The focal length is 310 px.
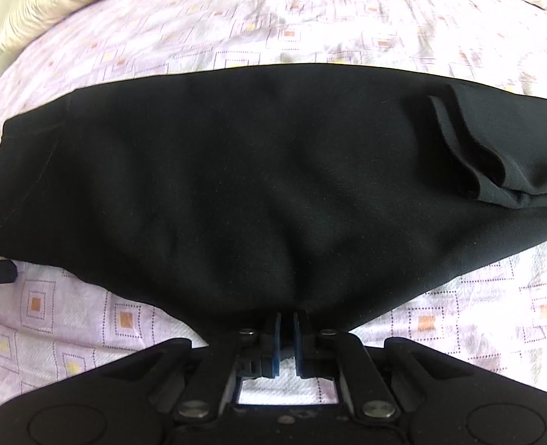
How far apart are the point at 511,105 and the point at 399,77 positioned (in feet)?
0.332

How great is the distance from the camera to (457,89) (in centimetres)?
18.5

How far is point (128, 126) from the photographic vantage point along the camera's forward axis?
0.695 feet

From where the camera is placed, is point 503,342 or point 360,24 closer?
point 503,342

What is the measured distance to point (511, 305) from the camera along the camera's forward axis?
0.140m

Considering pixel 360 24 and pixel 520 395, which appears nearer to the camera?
pixel 520 395

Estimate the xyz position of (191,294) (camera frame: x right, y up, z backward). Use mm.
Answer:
(-43, -37, -156)

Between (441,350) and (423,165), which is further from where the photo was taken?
(423,165)

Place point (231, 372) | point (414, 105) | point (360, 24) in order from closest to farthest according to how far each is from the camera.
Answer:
point (231, 372) → point (414, 105) → point (360, 24)

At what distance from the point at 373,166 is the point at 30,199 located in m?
0.255

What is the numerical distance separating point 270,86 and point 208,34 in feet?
0.427

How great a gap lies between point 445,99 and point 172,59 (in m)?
0.240

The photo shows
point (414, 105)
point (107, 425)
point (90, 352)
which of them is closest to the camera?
point (107, 425)

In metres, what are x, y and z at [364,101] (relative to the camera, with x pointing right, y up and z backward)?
(0.063, 0.086, -0.203)

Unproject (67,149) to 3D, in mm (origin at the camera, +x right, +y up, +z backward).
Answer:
(-167, 62, -209)

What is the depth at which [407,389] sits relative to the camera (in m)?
0.064

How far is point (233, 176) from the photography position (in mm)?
186

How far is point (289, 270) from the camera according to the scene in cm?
16.0

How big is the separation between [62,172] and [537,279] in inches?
13.45

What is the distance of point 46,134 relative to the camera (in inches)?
8.58

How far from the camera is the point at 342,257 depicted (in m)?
0.159

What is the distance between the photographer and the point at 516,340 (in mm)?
131

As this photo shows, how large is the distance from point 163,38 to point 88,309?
28.5cm
